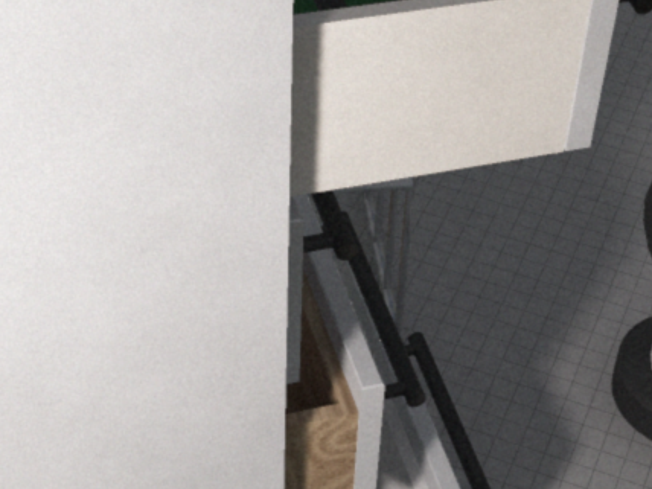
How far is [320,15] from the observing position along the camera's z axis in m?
0.617

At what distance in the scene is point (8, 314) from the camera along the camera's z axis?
0.649 m

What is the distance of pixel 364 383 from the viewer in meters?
0.777

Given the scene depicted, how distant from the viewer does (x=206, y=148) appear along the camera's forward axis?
61.7 centimetres

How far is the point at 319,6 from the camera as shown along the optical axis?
0.746 metres
